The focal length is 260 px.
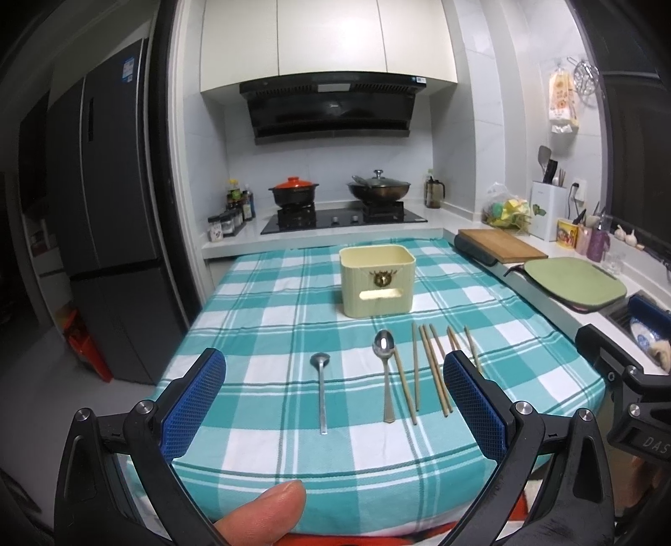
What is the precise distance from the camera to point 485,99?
852mm

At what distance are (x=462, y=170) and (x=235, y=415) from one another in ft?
4.49

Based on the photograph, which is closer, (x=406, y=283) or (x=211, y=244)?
(x=406, y=283)

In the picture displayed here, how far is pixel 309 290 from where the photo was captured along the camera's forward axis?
28.14 inches

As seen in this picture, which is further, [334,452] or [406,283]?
[406,283]

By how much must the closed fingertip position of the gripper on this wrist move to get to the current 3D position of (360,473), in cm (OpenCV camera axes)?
(3.3, 20.3, 11.8)

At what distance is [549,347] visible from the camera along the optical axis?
390 millimetres

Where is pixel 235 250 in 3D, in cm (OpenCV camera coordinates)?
(-39.4, -11.0, 99.4)

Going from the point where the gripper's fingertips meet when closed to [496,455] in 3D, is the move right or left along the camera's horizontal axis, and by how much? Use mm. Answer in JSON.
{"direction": "right", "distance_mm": 53}

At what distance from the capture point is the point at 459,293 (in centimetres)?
63.1

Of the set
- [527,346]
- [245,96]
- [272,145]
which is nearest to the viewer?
[527,346]

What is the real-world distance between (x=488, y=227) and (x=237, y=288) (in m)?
1.07

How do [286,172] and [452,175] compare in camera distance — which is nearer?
[452,175]

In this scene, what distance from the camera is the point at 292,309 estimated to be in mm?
626

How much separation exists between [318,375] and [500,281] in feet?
2.00

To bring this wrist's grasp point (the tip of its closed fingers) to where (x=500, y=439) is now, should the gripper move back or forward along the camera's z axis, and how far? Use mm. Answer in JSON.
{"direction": "back", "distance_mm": 74}

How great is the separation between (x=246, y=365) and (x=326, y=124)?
126.2 centimetres

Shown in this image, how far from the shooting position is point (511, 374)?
359 millimetres

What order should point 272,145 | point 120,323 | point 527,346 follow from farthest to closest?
point 272,145 → point 120,323 → point 527,346

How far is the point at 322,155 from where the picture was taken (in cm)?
139.8

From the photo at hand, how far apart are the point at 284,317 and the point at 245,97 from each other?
1.08 meters

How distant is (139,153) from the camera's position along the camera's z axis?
2.383 feet

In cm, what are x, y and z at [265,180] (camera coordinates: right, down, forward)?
(-40.3, -57.8, 143.1)

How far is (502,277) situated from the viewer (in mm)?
642

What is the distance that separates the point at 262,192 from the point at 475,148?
1.20 metres

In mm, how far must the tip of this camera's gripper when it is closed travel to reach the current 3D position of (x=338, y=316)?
458

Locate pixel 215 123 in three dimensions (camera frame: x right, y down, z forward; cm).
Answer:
(-63.0, -82.5, 109.9)
